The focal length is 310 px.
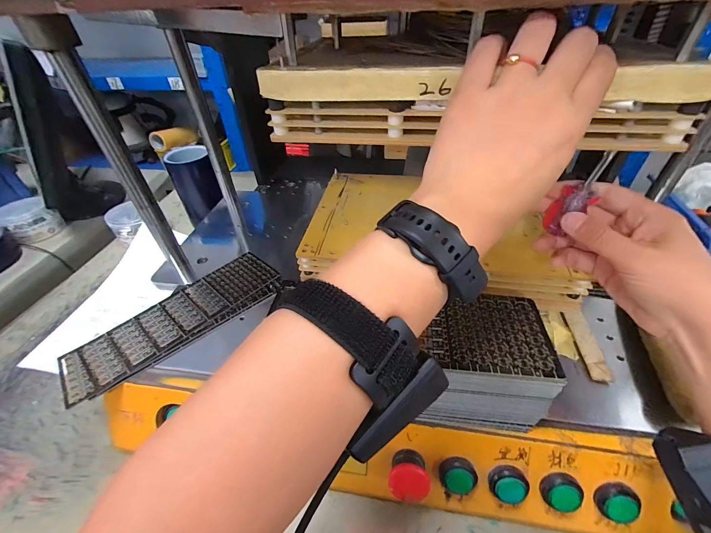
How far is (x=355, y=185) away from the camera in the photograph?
0.448m

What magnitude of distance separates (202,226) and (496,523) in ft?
1.944

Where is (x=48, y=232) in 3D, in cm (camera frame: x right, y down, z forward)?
(-69.4, -7.7, 70.6)

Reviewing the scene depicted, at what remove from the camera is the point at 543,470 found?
0.272 meters

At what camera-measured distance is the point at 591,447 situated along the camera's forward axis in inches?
10.38

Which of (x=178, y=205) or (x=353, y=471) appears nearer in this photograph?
(x=353, y=471)

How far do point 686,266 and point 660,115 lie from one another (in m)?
0.101

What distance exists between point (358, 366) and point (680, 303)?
226 millimetres

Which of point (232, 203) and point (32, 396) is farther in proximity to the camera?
point (232, 203)

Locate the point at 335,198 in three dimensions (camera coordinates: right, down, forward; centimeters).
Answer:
(-2.7, -9.1, 42.0)

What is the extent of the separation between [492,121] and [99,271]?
72.7cm

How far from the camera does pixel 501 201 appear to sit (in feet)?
0.550

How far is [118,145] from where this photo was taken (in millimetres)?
346

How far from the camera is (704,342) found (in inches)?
8.01

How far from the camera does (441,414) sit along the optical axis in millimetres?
278

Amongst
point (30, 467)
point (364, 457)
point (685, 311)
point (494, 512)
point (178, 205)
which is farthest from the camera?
point (178, 205)

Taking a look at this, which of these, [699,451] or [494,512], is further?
[494,512]

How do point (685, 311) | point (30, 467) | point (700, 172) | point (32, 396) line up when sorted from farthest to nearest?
point (700, 172), point (32, 396), point (30, 467), point (685, 311)

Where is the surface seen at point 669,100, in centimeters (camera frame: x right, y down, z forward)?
(19.6, -10.4, 19.5)

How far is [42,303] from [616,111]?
82.0cm

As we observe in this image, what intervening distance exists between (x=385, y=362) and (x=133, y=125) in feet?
8.786

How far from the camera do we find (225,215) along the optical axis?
607 mm

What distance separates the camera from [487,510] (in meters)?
0.289
